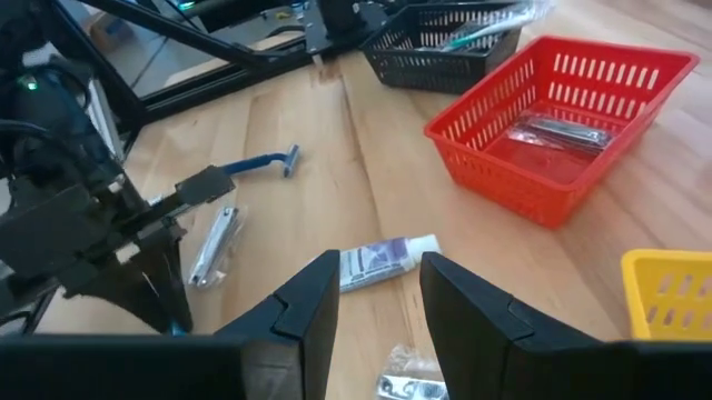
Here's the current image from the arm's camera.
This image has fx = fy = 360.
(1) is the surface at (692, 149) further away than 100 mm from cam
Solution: Yes.
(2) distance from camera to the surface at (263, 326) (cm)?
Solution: About 6.1 cm.
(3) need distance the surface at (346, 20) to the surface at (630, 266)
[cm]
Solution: About 48.4 cm.
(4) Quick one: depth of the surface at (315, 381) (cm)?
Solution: About 7.2 cm.
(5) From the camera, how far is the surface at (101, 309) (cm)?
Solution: About 31.9 cm.
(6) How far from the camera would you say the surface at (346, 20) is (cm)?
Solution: About 52.1 cm.
